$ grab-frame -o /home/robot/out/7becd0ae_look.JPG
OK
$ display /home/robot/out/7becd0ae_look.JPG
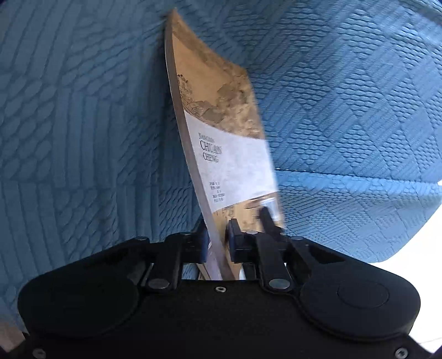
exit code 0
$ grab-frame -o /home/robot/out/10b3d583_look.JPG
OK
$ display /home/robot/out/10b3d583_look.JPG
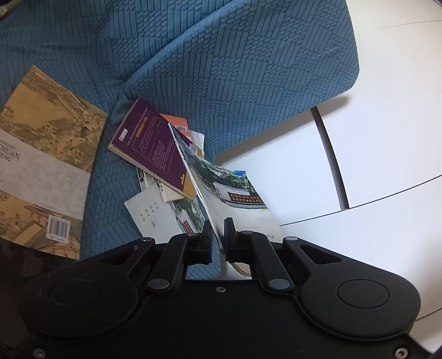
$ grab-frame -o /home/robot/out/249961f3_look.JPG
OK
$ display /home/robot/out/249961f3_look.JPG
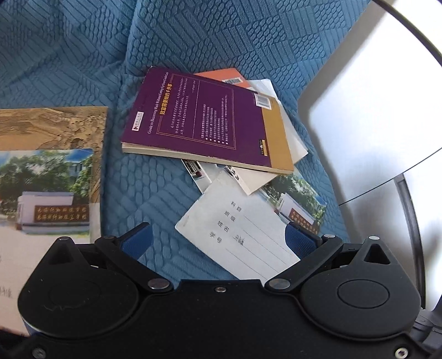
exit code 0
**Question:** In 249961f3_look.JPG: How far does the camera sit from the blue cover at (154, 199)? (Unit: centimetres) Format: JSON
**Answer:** {"result_cm": 21.5}

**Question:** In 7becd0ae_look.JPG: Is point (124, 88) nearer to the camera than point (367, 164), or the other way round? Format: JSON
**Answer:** {"result": "point (124, 88)"}

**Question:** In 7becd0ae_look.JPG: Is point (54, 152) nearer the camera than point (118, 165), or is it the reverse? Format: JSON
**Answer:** {"result": "point (54, 152)"}

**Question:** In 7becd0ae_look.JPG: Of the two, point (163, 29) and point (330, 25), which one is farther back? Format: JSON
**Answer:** {"result": "point (330, 25)"}

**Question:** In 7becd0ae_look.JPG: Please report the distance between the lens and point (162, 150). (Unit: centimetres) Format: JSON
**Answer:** {"result_cm": 20.9}

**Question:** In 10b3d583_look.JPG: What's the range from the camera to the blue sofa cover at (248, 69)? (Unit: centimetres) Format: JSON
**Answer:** {"result_cm": 41.5}

